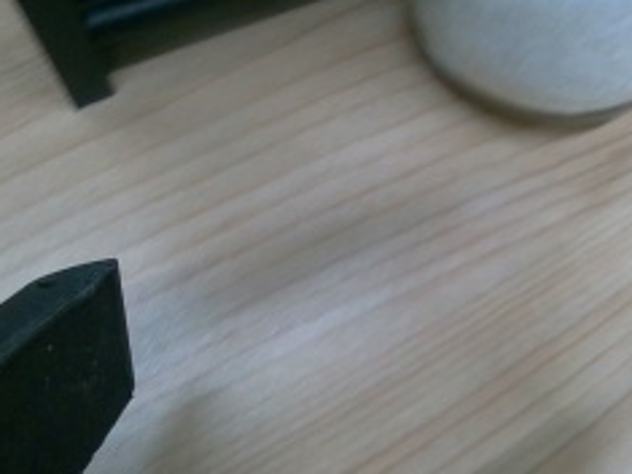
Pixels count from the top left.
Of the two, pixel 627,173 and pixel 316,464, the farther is pixel 627,173.
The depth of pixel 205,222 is 6 in.
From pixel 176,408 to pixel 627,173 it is 6 in.
